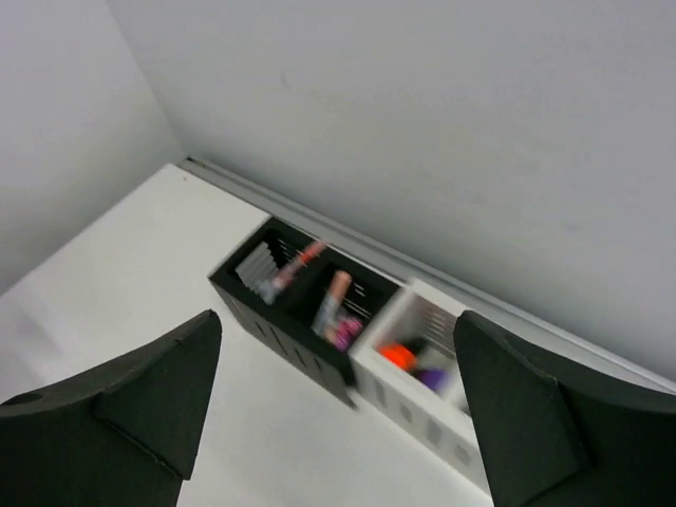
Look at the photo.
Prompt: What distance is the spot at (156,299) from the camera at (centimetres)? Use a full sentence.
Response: The camera is separated from the spot at (156,299) by 60.8 centimetres.

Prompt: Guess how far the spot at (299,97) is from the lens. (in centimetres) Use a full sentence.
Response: From the lens, the spot at (299,97) is about 55.7 centimetres away.

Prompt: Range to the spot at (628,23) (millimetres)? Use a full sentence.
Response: The distance from the camera to the spot at (628,23) is 289 millimetres.

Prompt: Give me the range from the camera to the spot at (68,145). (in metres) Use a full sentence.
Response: The estimated depth of the spot at (68,145) from the camera is 0.728 metres.

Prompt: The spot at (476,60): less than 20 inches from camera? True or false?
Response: True

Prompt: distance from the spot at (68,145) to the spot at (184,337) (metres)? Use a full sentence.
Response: In the real scene, the spot at (68,145) and the spot at (184,337) are separated by 0.792 metres, point to point.

